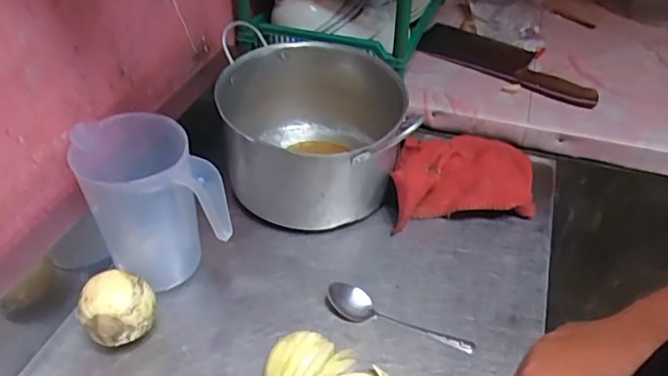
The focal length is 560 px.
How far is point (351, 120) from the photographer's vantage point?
32.12 inches

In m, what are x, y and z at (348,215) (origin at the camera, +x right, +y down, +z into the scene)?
(0.017, 0.032, 0.662)

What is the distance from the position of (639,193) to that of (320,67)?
1.611 ft

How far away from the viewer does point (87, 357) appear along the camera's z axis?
0.545m

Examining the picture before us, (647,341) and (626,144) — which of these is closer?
(647,341)

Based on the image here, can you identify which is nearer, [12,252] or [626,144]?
[12,252]

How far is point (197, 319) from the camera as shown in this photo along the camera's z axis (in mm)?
581

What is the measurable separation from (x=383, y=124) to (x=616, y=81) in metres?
0.397

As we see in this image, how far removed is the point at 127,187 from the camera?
19.35 inches

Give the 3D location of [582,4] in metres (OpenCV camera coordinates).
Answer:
(0.491, -0.362, 1.096)

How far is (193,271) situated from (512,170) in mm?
399

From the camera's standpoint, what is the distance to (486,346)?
0.557 metres

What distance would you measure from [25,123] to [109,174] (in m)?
0.088

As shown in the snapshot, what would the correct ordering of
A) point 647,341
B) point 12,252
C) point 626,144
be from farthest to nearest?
1. point 626,144
2. point 12,252
3. point 647,341

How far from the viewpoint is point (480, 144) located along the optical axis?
720 millimetres

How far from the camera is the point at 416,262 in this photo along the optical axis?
25.20 inches

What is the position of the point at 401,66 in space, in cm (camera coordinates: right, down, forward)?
(9.9, -17.8, 81.7)

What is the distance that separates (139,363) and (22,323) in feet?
0.456

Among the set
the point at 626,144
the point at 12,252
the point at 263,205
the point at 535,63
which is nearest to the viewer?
the point at 12,252

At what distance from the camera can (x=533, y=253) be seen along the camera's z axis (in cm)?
64.9

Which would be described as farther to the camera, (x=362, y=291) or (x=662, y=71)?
(x=662, y=71)

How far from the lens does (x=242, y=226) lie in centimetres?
68.2

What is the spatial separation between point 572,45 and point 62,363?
0.906m
